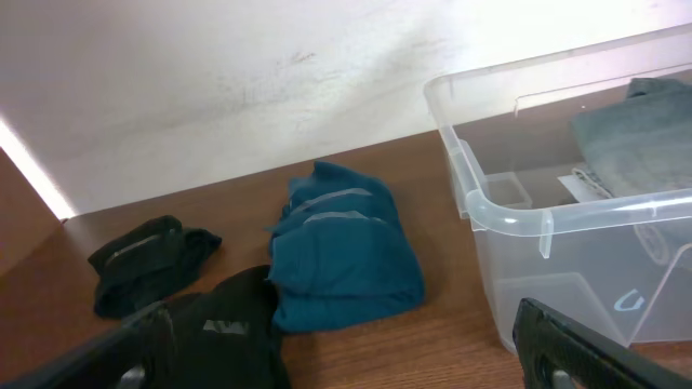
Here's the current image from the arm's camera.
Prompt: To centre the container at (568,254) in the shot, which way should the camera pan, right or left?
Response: right

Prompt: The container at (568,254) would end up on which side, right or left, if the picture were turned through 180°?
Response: left

